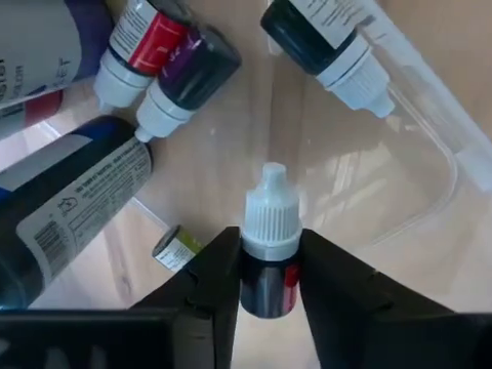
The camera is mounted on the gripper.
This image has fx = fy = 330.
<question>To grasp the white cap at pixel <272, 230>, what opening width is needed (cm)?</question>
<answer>1.4 centimetres</answer>
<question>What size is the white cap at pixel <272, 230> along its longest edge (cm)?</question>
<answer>2.6 centimetres</answer>
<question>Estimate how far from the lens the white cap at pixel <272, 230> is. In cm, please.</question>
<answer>8.8 centimetres</answer>
